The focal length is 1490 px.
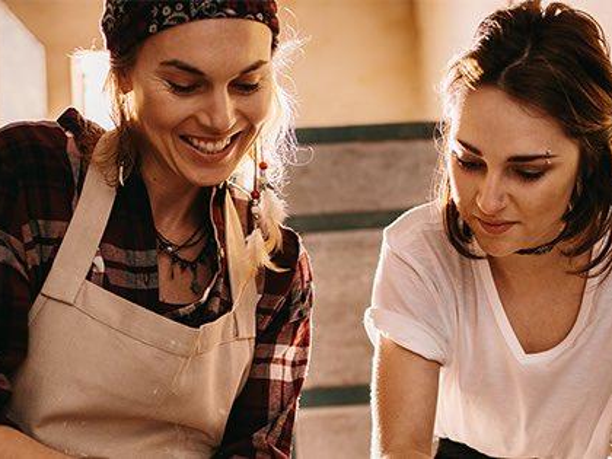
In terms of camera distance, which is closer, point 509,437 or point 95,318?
point 95,318

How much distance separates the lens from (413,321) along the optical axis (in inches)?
80.4

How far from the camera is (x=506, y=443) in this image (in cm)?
215

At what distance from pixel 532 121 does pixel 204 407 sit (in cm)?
57

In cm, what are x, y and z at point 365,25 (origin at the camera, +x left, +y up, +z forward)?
(-28, 97, 707)

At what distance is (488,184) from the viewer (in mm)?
1924

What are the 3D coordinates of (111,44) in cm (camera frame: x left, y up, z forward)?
(23, 22, 173)

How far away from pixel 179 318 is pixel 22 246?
0.21 metres

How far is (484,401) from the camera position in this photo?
2.11 m

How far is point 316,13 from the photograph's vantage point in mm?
7045

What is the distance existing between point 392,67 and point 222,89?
5.41 metres

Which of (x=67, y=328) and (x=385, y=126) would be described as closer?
(x=67, y=328)

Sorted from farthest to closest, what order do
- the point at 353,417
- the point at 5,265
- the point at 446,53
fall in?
the point at 446,53, the point at 353,417, the point at 5,265

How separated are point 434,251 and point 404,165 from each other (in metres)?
1.74

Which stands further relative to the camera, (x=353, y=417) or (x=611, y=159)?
(x=353, y=417)

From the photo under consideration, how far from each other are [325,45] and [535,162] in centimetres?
513

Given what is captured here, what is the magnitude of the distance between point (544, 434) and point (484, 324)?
0.19 meters

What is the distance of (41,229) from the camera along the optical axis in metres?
1.68

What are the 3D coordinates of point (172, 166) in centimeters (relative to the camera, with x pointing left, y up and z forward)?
(16, 7, 173)

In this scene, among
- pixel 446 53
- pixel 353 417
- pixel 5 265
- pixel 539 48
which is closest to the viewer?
pixel 5 265

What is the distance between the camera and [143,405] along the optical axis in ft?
5.70

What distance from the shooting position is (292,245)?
6.28ft

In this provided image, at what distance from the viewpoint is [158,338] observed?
5.67 ft
